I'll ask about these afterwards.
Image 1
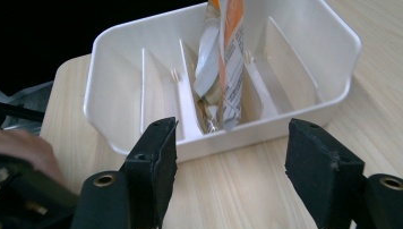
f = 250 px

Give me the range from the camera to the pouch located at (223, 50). 207 millimetres
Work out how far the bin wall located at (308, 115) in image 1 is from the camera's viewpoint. 219 millimetres
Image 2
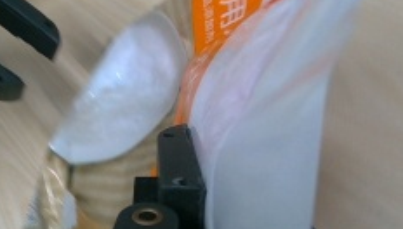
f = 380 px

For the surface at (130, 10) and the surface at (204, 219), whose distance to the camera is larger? the surface at (130, 10)
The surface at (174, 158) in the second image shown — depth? 92 millimetres
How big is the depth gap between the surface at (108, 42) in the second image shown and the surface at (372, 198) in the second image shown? 95 millimetres
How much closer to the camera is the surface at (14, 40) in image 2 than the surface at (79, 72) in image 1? 100 millimetres
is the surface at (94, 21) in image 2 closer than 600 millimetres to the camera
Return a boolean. true
